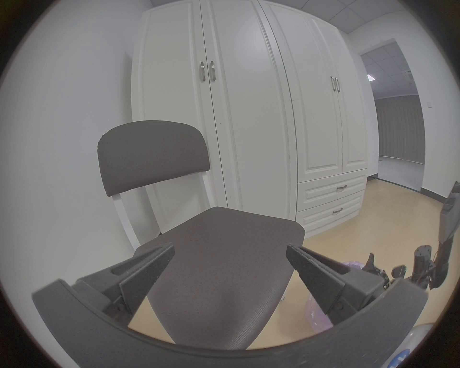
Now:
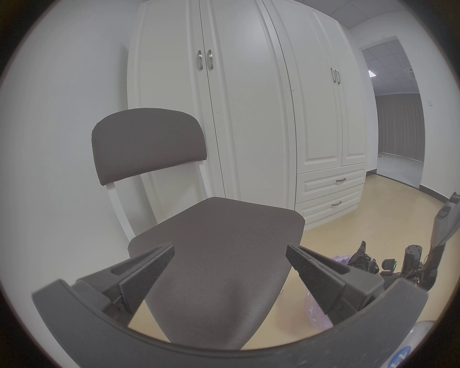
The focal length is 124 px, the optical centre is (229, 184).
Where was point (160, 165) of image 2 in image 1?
[164, 176]
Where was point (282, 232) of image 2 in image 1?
[282, 243]
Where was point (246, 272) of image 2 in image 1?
[249, 282]
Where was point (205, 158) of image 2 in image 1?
[208, 169]
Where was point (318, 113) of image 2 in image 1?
[318, 122]
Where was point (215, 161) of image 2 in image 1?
[218, 171]
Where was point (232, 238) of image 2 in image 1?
[235, 248]
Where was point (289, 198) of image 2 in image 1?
[290, 207]
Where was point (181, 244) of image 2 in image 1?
[186, 254]
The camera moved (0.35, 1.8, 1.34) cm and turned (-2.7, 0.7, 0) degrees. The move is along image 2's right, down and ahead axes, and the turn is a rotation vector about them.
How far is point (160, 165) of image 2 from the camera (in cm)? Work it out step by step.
In image 1: (164, 176)
Lens distortion: too large to triangulate
Depth ≈ 35.5 cm
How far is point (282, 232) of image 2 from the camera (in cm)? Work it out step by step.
In image 1: (282, 243)
Lens distortion: too large to triangulate
Depth ≈ 25.3 cm
